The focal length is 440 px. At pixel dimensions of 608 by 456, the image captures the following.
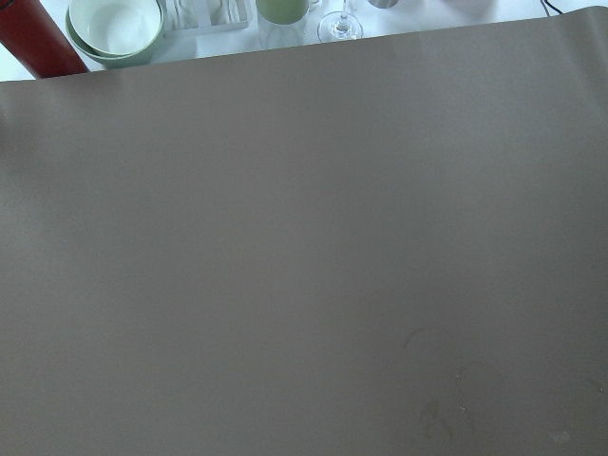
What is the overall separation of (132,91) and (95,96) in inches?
1.78

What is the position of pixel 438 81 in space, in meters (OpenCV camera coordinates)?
(0.172, -0.192, 0.568)

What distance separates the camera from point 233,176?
52.5 centimetres

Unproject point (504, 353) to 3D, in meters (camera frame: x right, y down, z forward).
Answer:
(0.221, 0.136, 0.487)

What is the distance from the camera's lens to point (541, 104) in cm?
56.6

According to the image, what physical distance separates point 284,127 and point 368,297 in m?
0.229

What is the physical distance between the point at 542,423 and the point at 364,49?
1.601 feet

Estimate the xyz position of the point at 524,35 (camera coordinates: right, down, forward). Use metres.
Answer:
(0.296, -0.262, 0.591)

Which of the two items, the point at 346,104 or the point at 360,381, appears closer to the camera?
the point at 360,381

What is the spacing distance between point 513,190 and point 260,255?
0.314 metres

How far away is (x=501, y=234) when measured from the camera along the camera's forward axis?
1.709 ft

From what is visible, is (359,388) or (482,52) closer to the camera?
(359,388)

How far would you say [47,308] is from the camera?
0.479 metres

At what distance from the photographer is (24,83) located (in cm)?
54.4

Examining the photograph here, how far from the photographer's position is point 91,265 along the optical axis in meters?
0.492

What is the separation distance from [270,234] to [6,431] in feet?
1.111

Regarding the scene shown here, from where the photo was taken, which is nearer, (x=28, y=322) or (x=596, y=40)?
(x=28, y=322)

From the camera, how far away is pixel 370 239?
0.513 meters

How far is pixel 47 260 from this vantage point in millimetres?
491

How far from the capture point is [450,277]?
1.659ft

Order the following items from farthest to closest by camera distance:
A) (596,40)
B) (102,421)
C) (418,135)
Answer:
(596,40) > (418,135) > (102,421)

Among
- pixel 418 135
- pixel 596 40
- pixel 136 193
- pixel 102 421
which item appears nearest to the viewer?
pixel 102 421

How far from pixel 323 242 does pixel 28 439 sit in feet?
1.205
